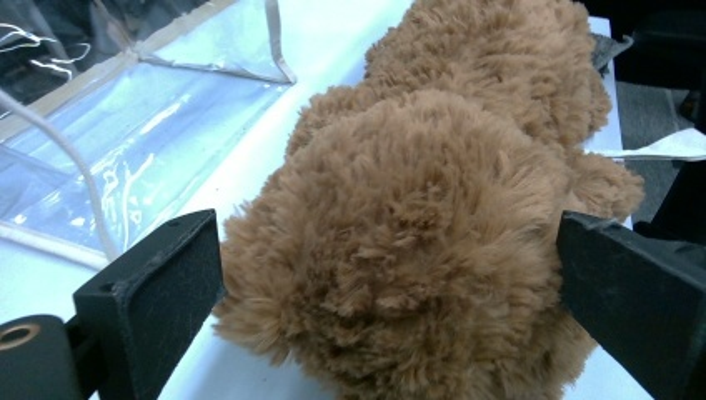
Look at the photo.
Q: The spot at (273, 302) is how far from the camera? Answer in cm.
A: Looks like 9.9 centimeters.
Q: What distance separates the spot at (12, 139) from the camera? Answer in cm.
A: It's about 33.2 centimeters away.
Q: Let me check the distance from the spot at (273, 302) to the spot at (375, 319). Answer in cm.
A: Straight line: 3.1 centimeters.
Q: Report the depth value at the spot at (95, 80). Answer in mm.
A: Close to 380 millimeters.
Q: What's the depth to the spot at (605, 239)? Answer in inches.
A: It's roughly 2.9 inches from the lens.
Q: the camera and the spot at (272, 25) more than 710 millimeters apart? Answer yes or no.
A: No
